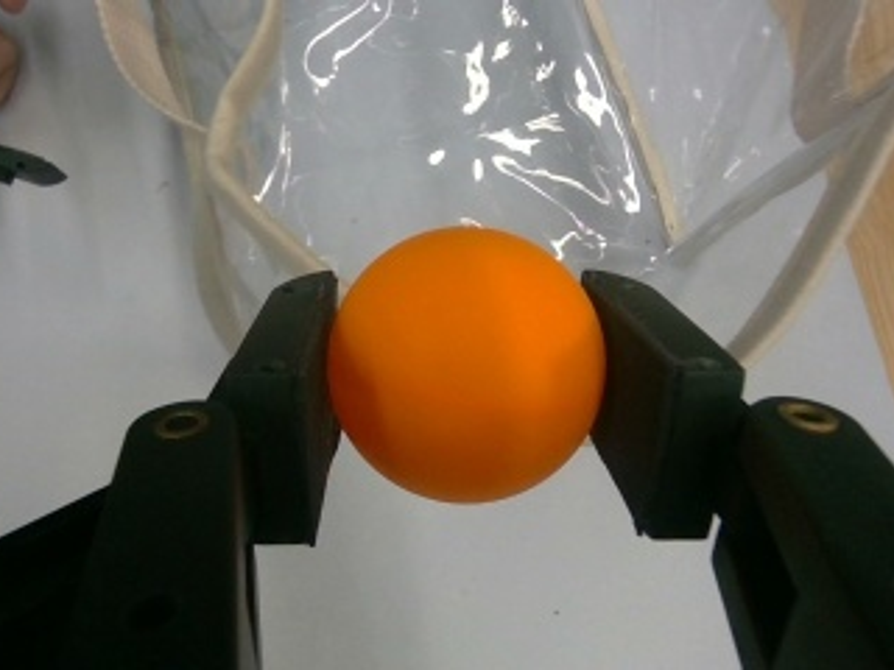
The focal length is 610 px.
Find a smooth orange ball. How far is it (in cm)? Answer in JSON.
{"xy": [467, 350], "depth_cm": 8.8}
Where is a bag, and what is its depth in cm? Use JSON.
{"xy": [660, 132], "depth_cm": 33.0}
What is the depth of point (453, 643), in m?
0.31
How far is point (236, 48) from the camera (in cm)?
34.9
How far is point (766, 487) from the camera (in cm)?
6.7
